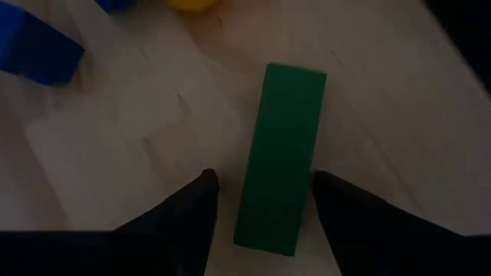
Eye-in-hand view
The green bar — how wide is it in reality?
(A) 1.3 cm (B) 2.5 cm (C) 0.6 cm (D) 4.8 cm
B
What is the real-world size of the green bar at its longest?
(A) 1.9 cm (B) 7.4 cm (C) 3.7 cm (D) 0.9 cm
B
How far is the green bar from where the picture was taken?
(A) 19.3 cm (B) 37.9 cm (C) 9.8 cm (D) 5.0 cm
C
